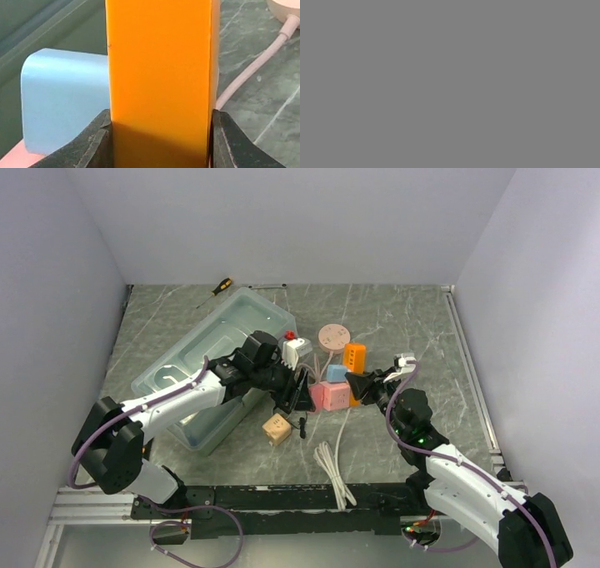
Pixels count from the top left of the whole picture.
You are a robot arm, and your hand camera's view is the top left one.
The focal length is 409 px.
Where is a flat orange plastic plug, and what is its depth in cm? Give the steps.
Position in the image: (162, 15)
Edges: (110, 98), (214, 98)
Size in the image = 214 - 110 = 104 px
Physical size: about 3.1 cm
Depth = focal length * physical size / size in the image = 409 * 3.1 / 104 = 12.2 cm
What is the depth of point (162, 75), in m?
0.118
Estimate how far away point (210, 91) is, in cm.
12.0
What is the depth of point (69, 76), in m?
0.147
